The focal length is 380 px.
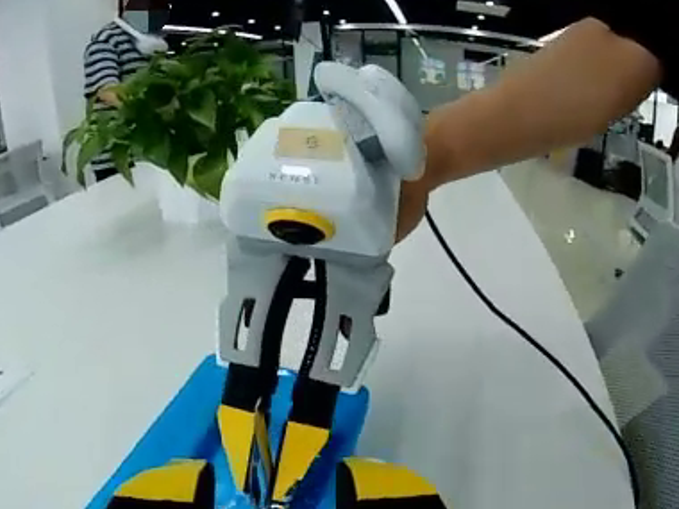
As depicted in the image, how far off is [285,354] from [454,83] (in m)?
6.364

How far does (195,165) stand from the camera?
1.757 feet

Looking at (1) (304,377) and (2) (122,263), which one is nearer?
(1) (304,377)

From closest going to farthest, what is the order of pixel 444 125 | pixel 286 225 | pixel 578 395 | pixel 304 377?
pixel 286 225 → pixel 304 377 → pixel 444 125 → pixel 578 395

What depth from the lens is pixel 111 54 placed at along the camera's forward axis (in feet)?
3.613

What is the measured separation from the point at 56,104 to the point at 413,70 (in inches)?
206.97

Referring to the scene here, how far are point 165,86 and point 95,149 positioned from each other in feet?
0.477

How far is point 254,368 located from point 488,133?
0.198 m

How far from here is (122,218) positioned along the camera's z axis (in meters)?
0.683

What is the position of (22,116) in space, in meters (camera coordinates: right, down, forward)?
(-2.589, -1.290, 2.213)

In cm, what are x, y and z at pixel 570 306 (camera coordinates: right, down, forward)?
(30.7, 5.7, 42.6)

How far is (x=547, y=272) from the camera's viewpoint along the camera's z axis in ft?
1.665

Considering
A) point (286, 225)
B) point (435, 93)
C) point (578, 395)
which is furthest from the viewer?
point (435, 93)

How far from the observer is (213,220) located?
656 millimetres

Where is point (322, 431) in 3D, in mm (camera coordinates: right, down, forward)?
(-6, 83, 165)

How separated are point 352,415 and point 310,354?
2.94 inches

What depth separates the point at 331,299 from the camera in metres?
0.182

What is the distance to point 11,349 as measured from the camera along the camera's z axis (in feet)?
1.009

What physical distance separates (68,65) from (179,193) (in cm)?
275.5

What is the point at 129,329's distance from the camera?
1.190ft

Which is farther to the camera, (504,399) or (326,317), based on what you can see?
(504,399)

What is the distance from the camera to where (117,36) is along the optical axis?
1.121m

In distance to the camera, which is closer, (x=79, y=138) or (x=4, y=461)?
(x=4, y=461)
